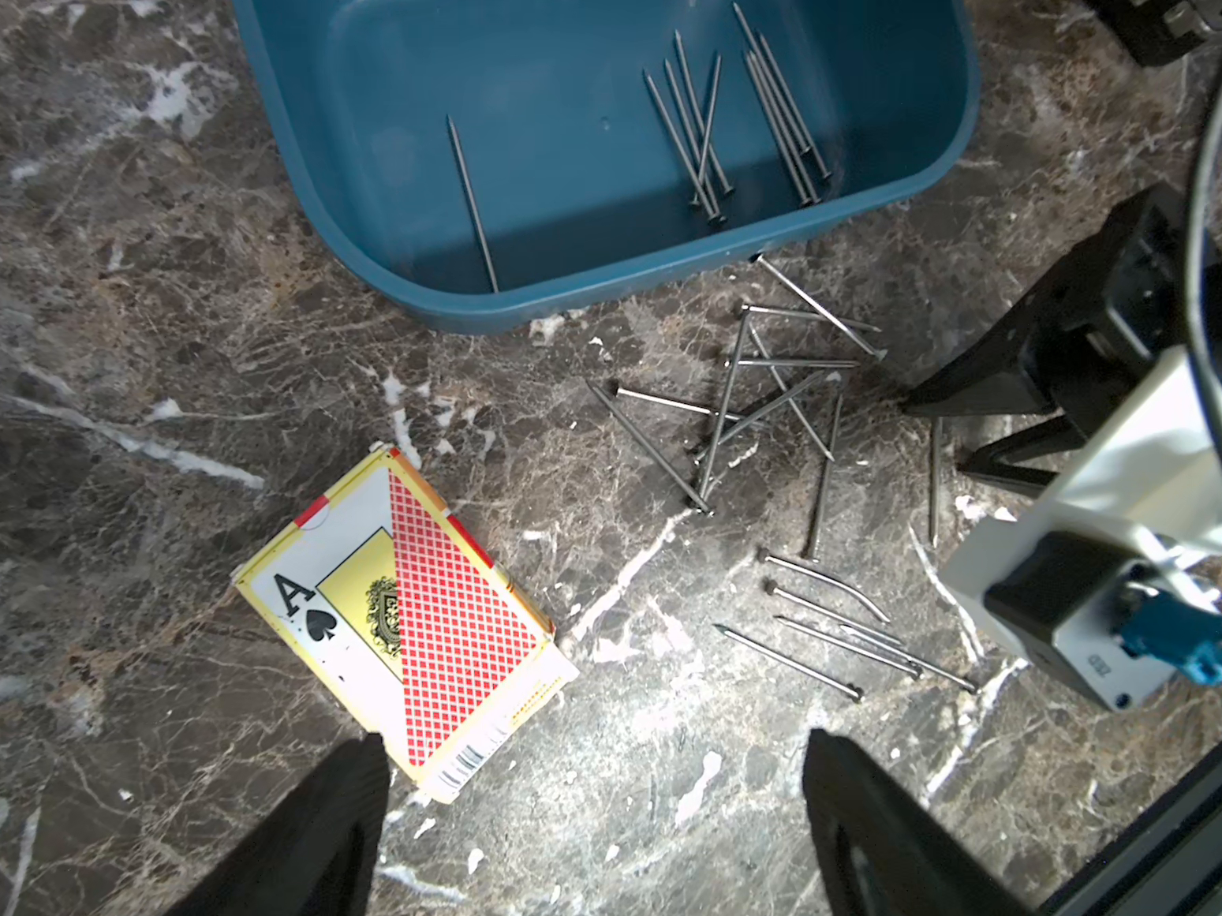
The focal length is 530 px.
Query: Give an estimate of the overall length of the playing card pack at [402, 615]. Answer in inches. Round it.
Result: approximately 4 inches
Query: Camera distance of the playing card pack at [402, 615]? Answer in inches. Round it.
Result: approximately 7 inches
